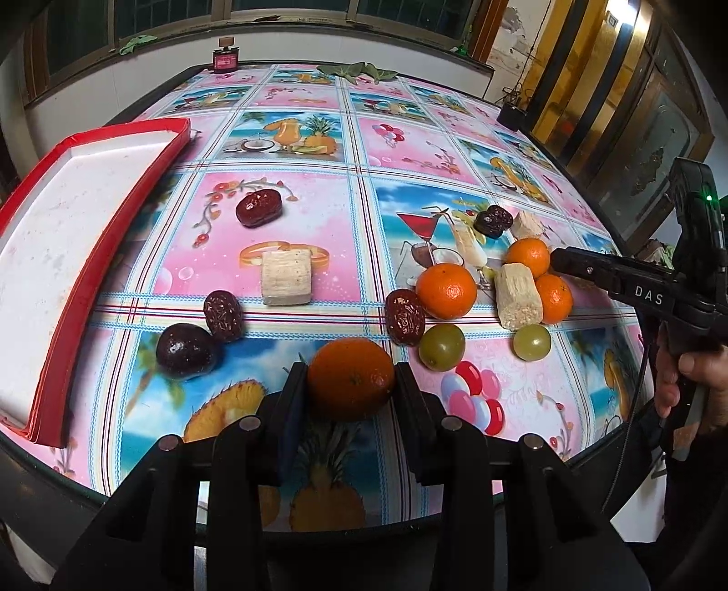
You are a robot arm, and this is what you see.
The depth of the point at column 431, row 340 is 13.2 cm.
The depth of the point at column 539, row 490 is 4.2 cm.
The depth of the point at column 133, row 222 is 16.1 cm.
The depth of the point at column 485, row 474 is 5.2 cm.
The depth of the point at column 583, row 328 is 18.2 cm.
The depth of the point at column 242, row 164 is 21.5 cm.
